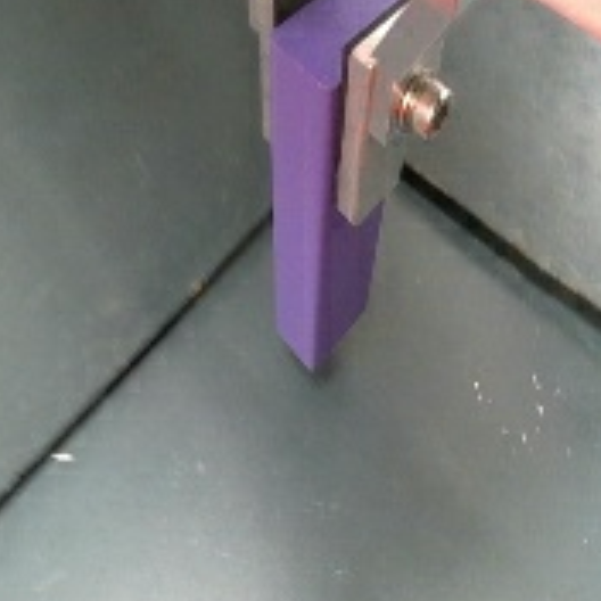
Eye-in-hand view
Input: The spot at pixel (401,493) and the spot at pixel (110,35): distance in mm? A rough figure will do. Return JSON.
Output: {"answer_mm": 174}
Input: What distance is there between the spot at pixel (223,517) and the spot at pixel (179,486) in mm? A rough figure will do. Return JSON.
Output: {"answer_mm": 19}
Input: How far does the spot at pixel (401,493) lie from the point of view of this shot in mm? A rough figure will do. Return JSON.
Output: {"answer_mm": 203}
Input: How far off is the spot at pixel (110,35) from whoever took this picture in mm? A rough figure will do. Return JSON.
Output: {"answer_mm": 207}
